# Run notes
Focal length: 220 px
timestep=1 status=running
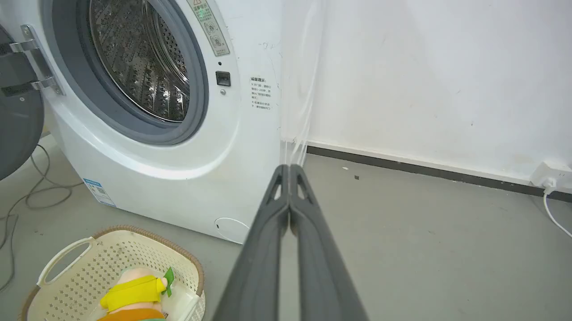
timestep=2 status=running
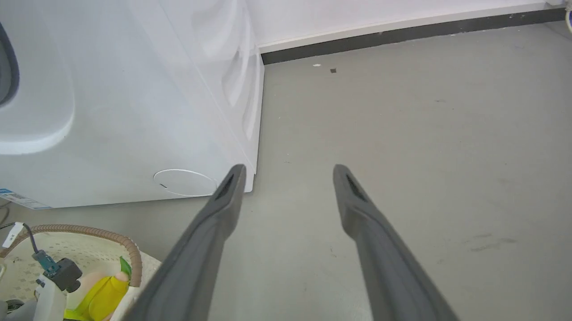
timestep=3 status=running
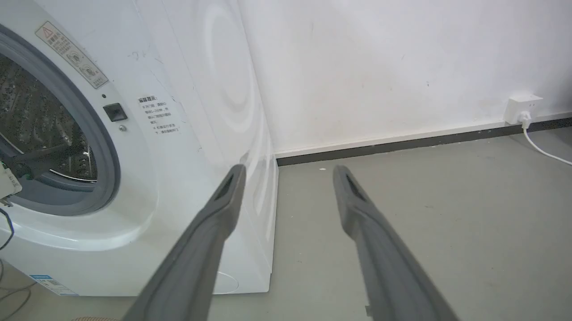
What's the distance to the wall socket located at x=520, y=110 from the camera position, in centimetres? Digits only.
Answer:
74.7
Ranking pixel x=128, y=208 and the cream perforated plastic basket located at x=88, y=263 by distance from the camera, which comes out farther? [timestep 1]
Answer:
pixel x=128, y=208
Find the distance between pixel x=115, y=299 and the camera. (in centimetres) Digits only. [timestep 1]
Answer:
44.4
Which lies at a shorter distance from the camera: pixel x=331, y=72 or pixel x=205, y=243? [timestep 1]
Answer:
pixel x=205, y=243
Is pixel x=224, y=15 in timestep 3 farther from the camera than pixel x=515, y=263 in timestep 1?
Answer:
No
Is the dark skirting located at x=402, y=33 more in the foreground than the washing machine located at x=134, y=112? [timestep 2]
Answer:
No
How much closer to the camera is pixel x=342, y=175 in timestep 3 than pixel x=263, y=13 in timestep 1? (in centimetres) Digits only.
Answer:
15.9
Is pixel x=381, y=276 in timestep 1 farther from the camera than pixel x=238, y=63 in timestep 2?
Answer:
Yes
